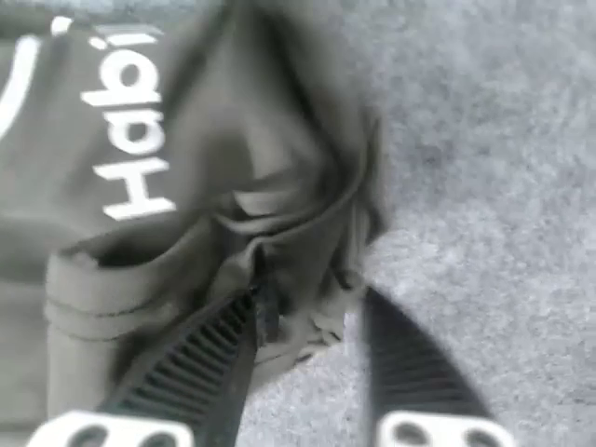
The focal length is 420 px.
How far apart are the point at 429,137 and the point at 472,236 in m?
0.04

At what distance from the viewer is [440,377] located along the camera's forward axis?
90 mm

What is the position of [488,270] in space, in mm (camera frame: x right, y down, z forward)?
(74, 19, 171)

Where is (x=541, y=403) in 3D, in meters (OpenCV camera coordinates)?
(0.111, 0.085, 0.200)

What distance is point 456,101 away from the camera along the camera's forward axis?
0.481 feet

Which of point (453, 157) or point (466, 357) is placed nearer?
point (453, 157)

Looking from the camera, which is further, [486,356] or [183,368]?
[486,356]

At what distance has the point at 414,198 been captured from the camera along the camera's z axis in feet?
0.53

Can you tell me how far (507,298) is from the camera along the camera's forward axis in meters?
0.18

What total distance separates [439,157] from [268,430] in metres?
0.15

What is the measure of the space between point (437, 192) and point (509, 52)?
0.171 ft

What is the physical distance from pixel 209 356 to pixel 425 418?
0.05m

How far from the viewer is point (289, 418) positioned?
8.13 inches

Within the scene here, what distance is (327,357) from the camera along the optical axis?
19.2cm

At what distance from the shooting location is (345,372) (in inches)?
7.67

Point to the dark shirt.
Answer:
(185, 185)

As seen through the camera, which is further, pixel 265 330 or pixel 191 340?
pixel 265 330

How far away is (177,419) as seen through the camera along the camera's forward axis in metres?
0.08
